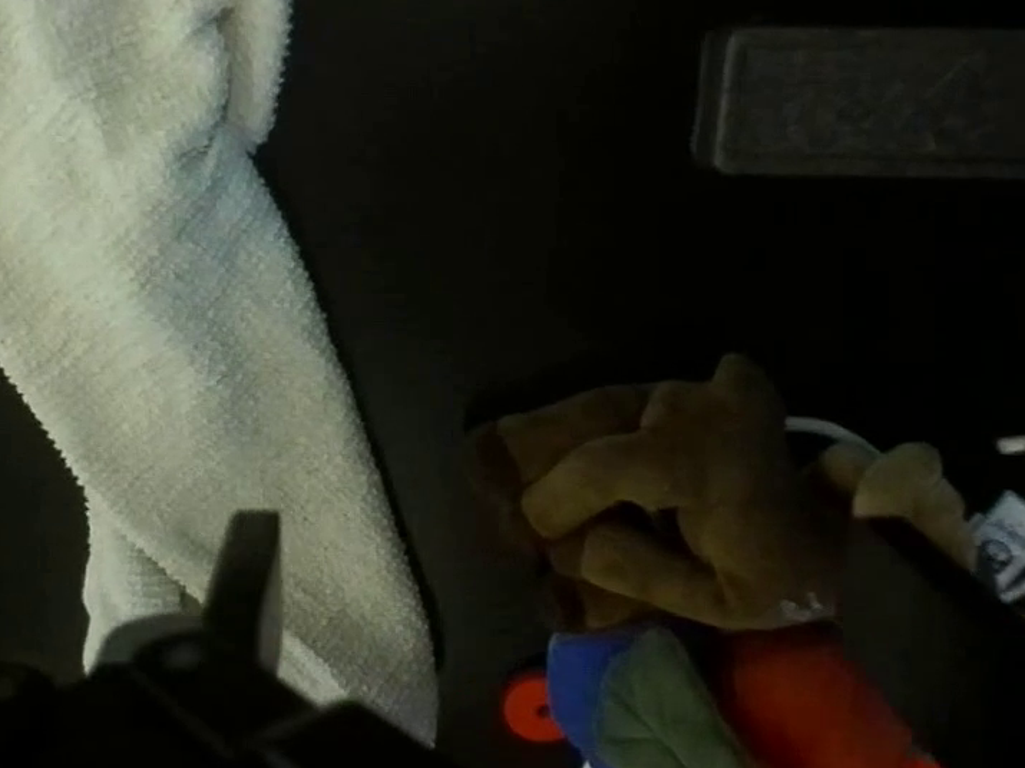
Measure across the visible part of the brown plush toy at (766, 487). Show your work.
Actual size ≈ 14.0 cm
Opposite edges: (540, 547), (925, 446)
Size in pixels = √((925 − 540)² + (547 − 446)²) = 398 px
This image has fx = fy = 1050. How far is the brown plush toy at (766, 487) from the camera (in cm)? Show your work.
Distance = focal length × actual size / size in pixels = 1050 × 14.0 / 398 = 36.9 cm
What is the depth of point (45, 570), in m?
0.478
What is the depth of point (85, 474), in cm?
42.3
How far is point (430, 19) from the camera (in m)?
0.371
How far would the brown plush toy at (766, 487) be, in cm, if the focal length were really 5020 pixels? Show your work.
Distance = focal length × actual size / size in pixels = 5020 × 14.0 / 398 = 176.6 cm
